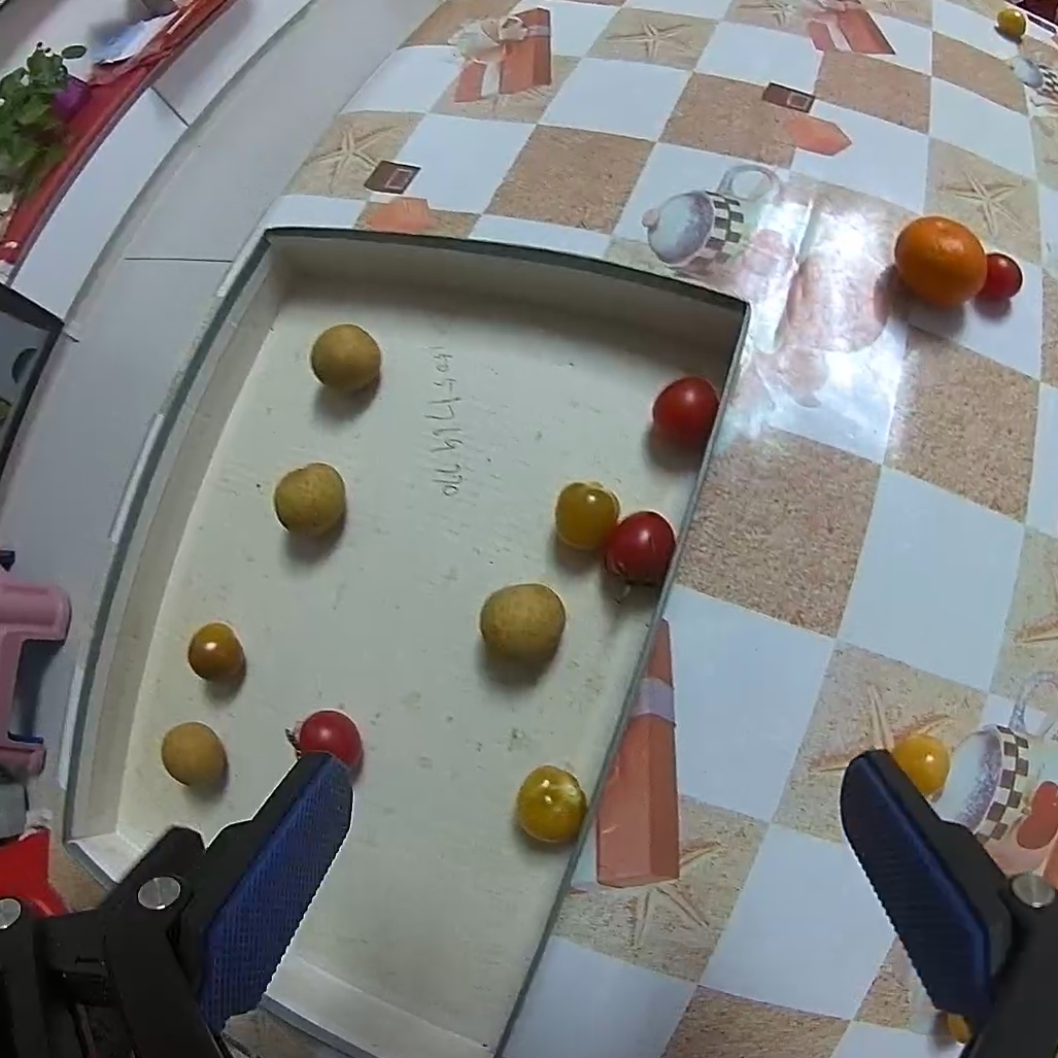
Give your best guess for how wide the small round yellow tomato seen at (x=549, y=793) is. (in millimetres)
22 mm

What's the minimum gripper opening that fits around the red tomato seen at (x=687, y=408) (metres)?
0.021 m

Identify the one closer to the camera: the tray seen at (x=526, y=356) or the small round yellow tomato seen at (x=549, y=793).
The small round yellow tomato

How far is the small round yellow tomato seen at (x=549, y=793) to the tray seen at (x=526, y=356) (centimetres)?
15.5 cm

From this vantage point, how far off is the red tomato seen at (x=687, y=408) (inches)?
7.8 in

